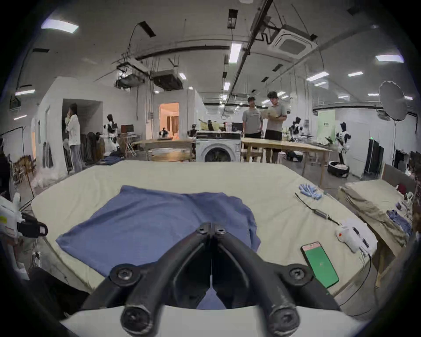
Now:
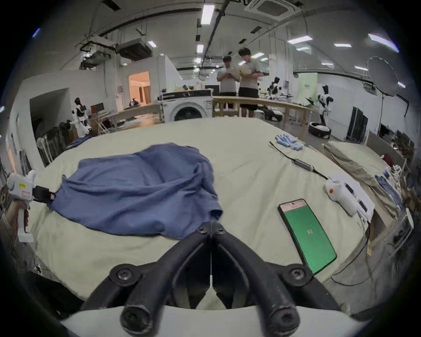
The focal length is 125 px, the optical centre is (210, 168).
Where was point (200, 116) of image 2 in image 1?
[229, 158]
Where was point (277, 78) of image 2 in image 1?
[298, 118]
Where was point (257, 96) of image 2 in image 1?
[280, 138]
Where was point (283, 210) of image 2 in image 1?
[304, 249]
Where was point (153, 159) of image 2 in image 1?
[206, 204]
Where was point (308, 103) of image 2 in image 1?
[328, 142]
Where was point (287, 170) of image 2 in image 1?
[308, 219]
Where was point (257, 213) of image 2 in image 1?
[287, 252]
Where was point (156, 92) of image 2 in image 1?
[185, 124]
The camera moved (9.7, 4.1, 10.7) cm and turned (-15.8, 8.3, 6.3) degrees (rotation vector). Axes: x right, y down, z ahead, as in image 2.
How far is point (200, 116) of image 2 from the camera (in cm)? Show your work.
In image 1: (229, 158)
Lens distortion: small
With the camera's turn undone = (229, 158) rotated by (15.8, -8.3, -6.3) degrees = (208, 121)
Shift in x = 208 − 200 = 8 px, too small to triangulate
Depth ≈ 145.6 cm
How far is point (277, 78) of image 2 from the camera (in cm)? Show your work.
In image 1: (298, 118)
Lens distortion: too large to triangulate
Depth ≈ 300.1 cm
